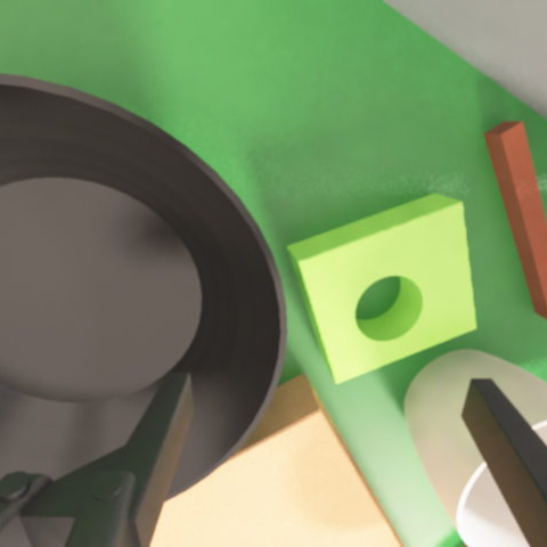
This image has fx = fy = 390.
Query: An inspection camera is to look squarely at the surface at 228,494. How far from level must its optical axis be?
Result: 90 deg
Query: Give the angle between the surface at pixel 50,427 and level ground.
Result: 52 deg
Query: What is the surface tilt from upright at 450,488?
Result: 1 deg
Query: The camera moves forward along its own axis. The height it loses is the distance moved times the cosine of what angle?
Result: 23 deg
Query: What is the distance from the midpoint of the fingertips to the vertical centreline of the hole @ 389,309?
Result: 1.7 inches
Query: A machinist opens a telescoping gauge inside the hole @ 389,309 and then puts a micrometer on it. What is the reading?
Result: 1.1 inches
